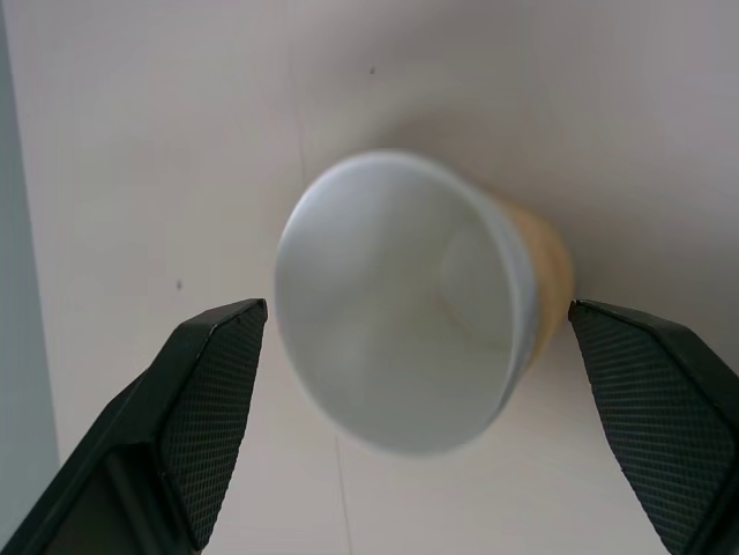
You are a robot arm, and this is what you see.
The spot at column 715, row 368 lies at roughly 6.8 centimeters from the camera.
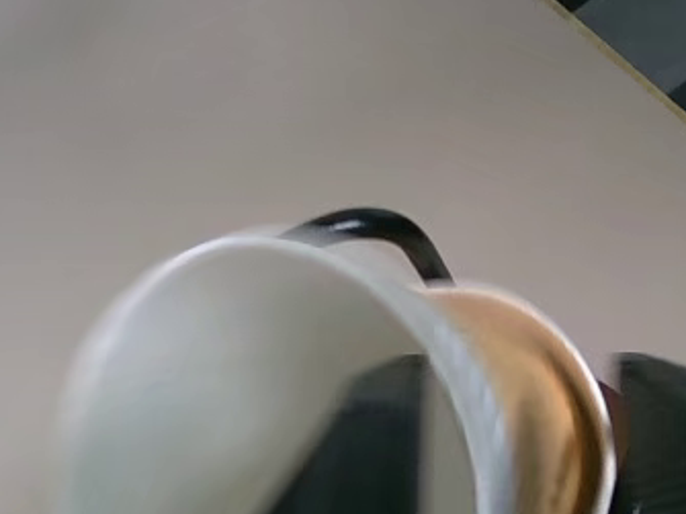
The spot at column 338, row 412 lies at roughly 8.5 centimeters from the camera.
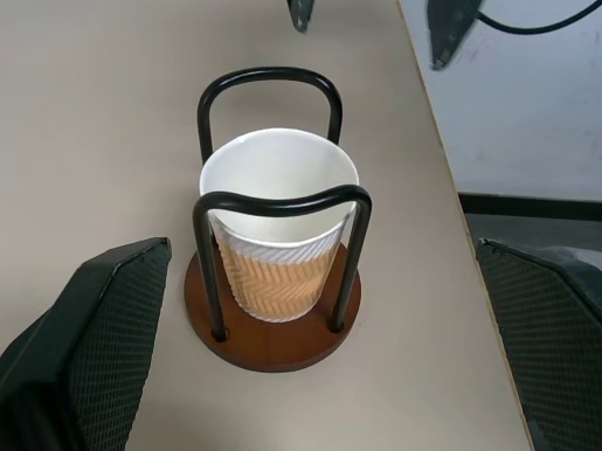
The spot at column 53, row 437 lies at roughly 5.9 centimeters from the camera.
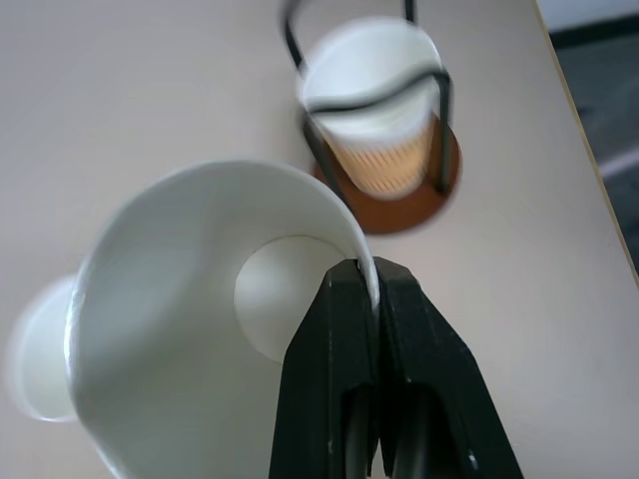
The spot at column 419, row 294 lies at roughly 7.2 centimeters from the camera.
